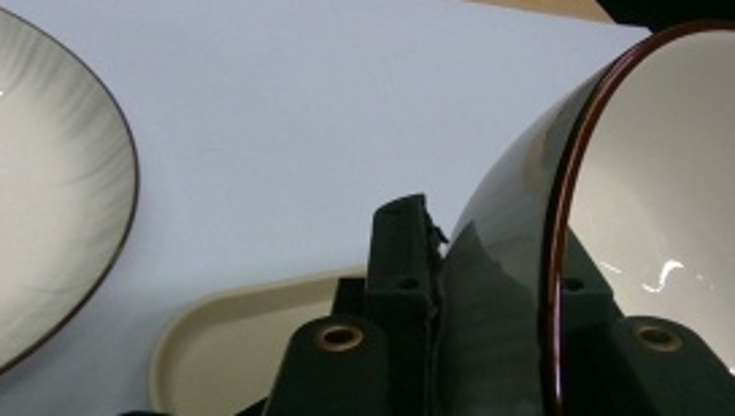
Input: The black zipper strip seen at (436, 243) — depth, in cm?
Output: I can't tell, because I don't see any black zipper strip.
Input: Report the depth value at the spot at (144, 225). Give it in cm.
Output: 24 cm from the camera.
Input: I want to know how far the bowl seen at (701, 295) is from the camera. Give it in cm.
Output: That's 17 cm.
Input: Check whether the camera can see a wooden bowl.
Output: Nope.
